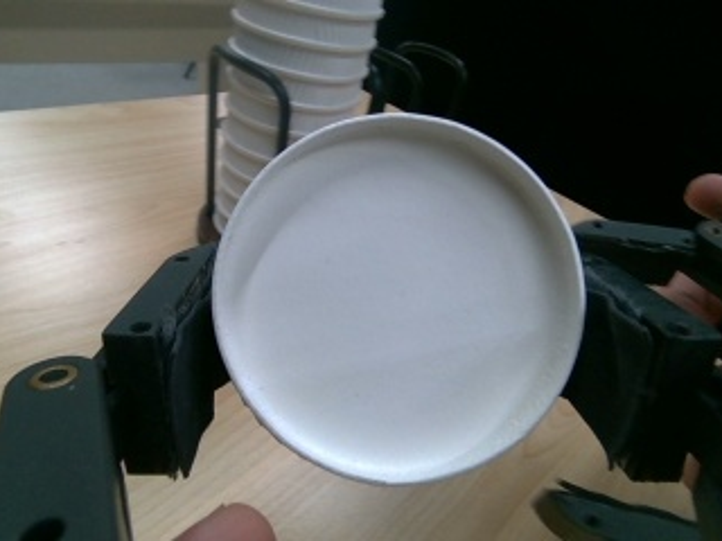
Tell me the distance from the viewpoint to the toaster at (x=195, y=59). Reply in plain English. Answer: I can't answer that: there isn't a toaster in the photo.
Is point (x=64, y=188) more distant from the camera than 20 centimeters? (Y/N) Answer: Y.
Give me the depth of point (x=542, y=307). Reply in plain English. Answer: That's 9.0 centimeters.
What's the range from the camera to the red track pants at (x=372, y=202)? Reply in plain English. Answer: I don't see any red track pants in this image.
